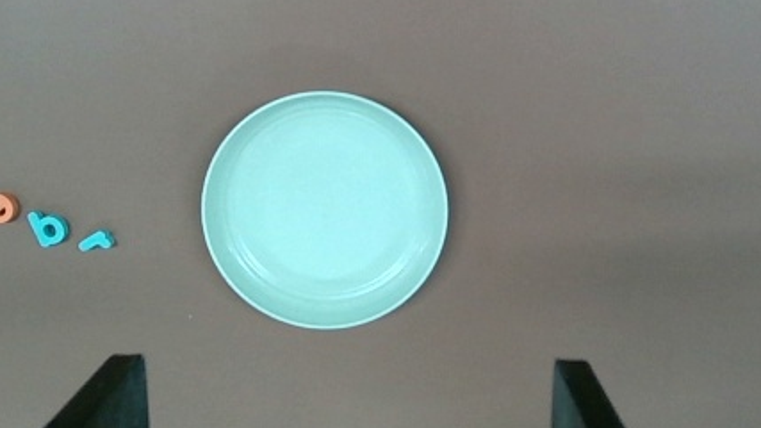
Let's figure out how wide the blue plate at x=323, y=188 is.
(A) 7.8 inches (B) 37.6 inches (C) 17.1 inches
A
